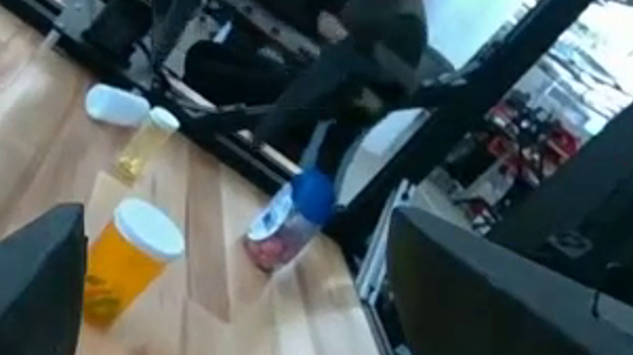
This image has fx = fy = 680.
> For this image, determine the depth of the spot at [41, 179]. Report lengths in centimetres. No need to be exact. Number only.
47
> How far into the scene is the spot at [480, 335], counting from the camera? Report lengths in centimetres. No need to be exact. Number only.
9
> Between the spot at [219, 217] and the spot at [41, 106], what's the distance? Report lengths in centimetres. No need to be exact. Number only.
20
